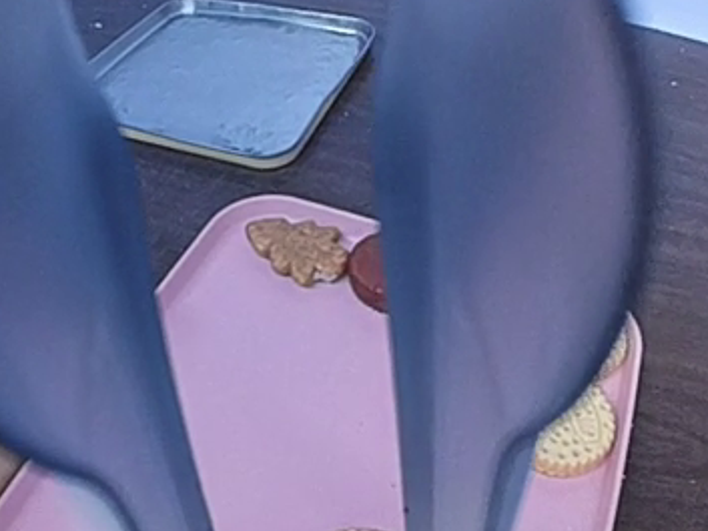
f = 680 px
Q1. Estimate the real-world distance between the surface at column 632, row 443 and the surface at column 213, row 485. Give it in inches. Answer in JSON.
A1. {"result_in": 7.0}

Q2. Estimate the real-world distance between the surface at column 207, row 147 and the surface at column 271, row 1. Give it in inches. Answer in JSON.
A2. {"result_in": 8.8}

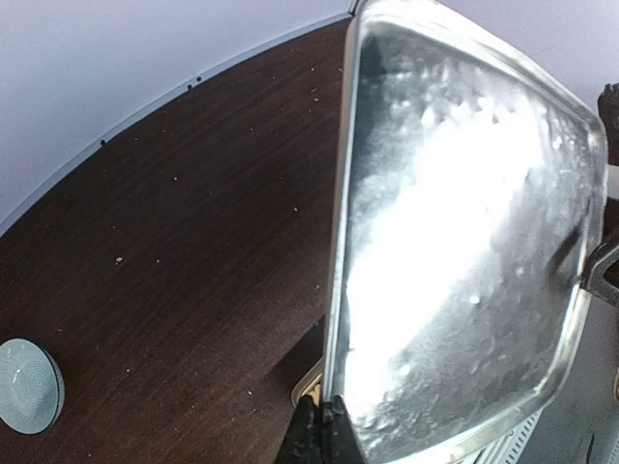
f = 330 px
Q3. Estimate the real-world distance between the surface at column 122, row 425 and the surface at column 158, row 195. Give it in inches. Answer in JSON.
A3. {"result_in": 12.1}

Q4. Estimate the real-world distance between the surface at column 144, row 231 and the surface at column 92, row 177. Give it in inches. Answer in JSON.
A4. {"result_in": 5.2}

